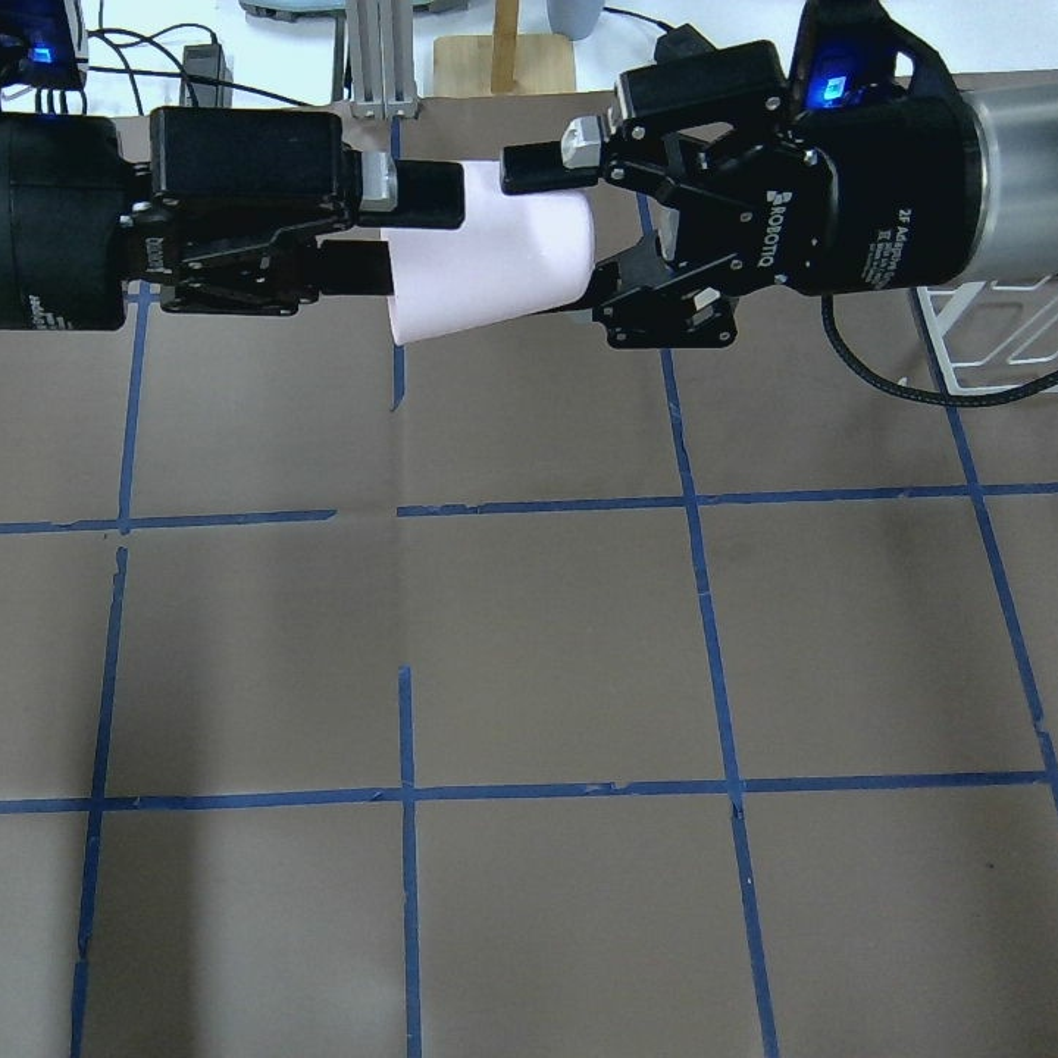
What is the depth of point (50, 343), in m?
0.984
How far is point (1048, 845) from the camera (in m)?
0.745
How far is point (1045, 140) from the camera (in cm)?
38.1
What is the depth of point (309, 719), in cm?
81.0
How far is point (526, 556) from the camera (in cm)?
86.1
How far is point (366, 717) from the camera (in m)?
0.810
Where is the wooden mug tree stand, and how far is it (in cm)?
(501, 60), 114.1 cm
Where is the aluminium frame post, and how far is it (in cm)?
(381, 33), 97.4 cm
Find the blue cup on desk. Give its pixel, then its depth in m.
(570, 19), 1.181 m
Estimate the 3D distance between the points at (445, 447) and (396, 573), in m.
0.126
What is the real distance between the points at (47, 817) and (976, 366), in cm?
87.4
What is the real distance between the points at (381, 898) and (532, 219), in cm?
53.1
